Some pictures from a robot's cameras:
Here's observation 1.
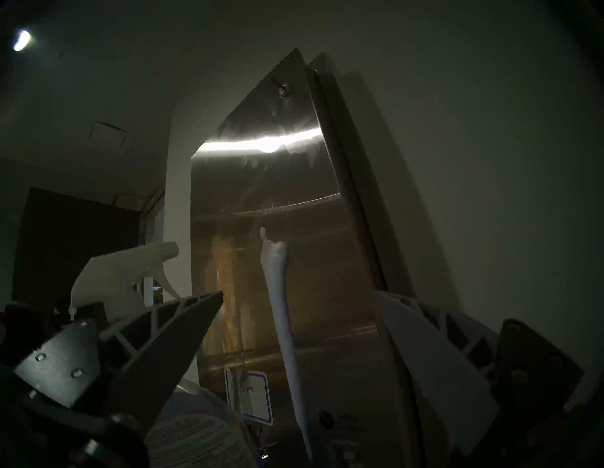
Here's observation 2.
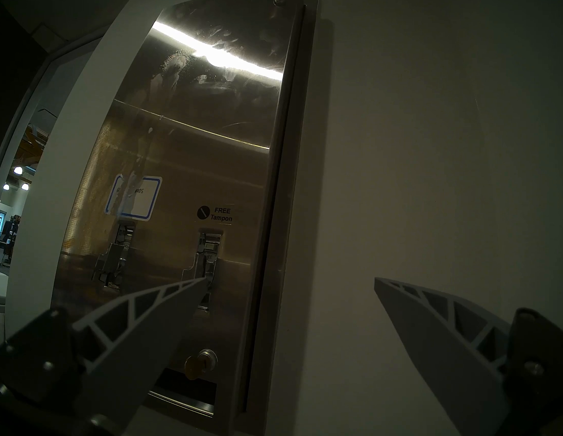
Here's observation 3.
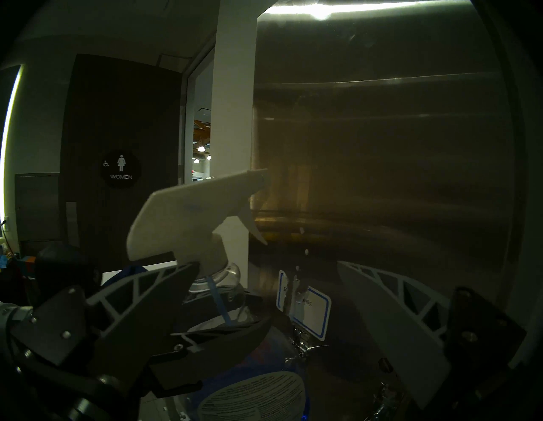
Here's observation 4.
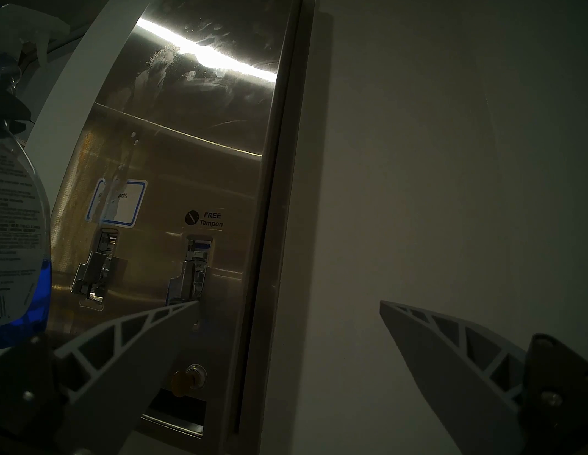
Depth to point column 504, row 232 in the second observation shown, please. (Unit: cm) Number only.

25.5

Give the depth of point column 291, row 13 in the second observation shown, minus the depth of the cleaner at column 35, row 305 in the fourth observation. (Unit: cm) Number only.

19.4

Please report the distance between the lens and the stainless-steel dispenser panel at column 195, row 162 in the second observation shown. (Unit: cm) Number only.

30.4

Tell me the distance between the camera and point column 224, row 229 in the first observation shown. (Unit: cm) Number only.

33.2

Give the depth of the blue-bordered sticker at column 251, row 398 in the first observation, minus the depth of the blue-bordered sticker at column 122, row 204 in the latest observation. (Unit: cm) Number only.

-5.3

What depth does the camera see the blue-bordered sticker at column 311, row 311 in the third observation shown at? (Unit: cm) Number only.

23.7

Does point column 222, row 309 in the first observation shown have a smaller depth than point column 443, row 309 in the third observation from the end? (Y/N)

N

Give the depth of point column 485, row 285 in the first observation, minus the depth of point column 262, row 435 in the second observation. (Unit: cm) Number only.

-7.1

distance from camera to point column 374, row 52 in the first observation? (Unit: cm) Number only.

28.1

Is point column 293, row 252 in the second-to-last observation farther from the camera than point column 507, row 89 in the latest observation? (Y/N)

N

